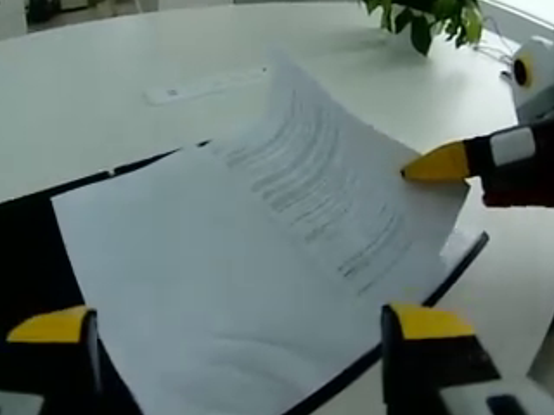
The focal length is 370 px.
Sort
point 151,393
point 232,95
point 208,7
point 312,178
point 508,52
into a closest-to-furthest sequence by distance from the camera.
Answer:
point 151,393, point 312,178, point 232,95, point 208,7, point 508,52

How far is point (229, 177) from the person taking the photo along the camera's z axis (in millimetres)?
390

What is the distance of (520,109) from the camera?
0.832 ft

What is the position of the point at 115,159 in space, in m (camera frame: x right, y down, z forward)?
(-0.191, -0.052, 0.400)

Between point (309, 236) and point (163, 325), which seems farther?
point (309, 236)

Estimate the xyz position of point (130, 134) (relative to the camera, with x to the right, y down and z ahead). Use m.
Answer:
(-0.191, -0.093, 0.443)

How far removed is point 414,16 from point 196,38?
54.8 centimetres

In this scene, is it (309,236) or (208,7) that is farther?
(208,7)

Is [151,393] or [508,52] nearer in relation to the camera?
[151,393]

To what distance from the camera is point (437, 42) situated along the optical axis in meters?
1.076

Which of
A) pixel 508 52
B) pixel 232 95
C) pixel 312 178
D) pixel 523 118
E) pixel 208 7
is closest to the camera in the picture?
pixel 523 118

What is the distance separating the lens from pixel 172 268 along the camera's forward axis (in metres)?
0.298

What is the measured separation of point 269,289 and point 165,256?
94mm

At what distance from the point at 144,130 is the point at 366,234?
311 millimetres

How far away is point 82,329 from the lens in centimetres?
8.6

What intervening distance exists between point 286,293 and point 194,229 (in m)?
0.106

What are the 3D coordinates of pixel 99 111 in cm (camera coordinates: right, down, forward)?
(-26.1, -13.6, 47.9)

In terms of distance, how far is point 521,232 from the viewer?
1.270 feet

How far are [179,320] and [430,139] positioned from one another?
453mm

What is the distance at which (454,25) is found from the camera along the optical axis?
0.842m

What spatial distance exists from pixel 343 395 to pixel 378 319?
0.229 feet

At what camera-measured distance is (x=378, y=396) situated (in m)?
0.237

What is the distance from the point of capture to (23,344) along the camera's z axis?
0.071m
